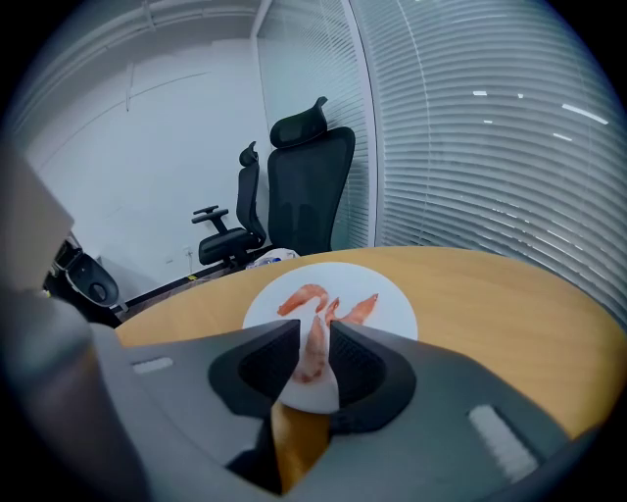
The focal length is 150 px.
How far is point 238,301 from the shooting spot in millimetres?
166

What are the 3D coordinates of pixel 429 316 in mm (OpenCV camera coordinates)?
(112, 68, 117)

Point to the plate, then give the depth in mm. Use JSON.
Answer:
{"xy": [392, 307], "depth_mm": 125}

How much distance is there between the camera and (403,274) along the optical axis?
17.6 centimetres

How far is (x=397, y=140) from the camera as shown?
1.118 ft

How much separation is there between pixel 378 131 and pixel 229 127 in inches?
55.07

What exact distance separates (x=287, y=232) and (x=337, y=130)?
1.613ft

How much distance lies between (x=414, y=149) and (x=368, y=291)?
1.348 ft

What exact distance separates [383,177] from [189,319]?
1.895ft

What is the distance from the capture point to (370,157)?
410 millimetres

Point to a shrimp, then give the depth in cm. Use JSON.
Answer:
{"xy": [313, 359], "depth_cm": 9.9}

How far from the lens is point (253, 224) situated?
110.0cm

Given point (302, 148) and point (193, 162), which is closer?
point (302, 148)

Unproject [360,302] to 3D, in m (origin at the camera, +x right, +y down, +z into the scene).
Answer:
(0.044, 0.055, 0.138)

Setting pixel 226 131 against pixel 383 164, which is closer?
pixel 383 164

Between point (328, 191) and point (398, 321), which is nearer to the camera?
point (398, 321)

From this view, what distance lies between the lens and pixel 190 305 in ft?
0.529

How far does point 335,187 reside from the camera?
474mm

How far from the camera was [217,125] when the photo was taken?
969 mm
